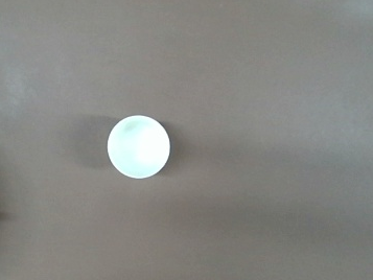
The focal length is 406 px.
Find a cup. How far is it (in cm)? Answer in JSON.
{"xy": [138, 146], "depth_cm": 51.6}
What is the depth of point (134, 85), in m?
0.577
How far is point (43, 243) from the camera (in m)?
0.592
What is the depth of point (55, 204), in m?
0.588
